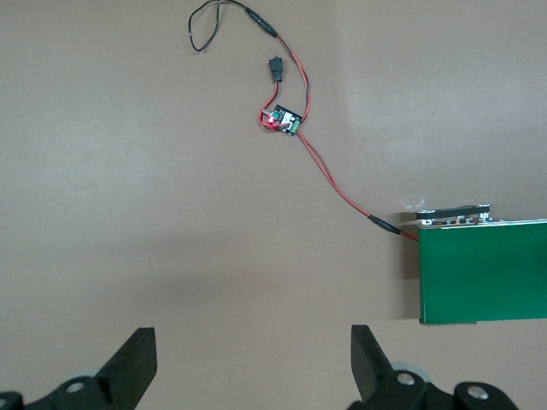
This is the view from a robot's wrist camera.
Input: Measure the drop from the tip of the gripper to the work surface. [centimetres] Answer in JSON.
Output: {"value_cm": 41.6}
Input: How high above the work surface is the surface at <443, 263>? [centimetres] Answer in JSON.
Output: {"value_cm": 6.7}
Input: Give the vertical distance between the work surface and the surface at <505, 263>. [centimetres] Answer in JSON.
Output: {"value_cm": 7.0}
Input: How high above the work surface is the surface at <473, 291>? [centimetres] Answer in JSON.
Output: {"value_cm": 7.0}
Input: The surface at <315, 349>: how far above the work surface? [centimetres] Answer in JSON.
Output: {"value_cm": 0.0}
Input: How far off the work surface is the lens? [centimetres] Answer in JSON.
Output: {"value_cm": 57.2}
